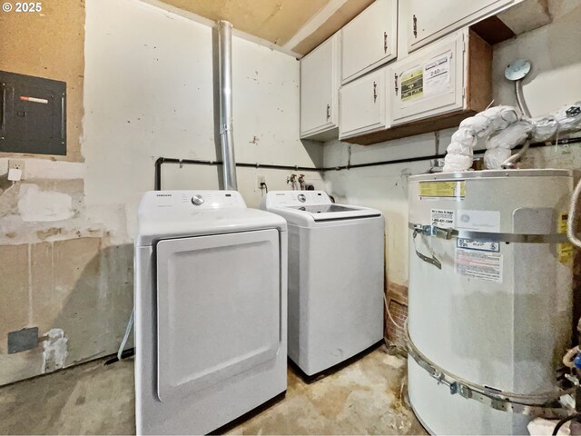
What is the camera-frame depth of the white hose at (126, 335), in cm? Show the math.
Edges: (134, 311), (117, 359)
Real size parallel to the image plane ≈ 37.3 cm
Size in the image = √((134 − 117)² + (359 − 311)²) = 51 px
Focal length ≈ 260 px
Depth = focal length × real size ÷ size in the image = 260 × 37.3 ÷ 51 = 190.2 cm
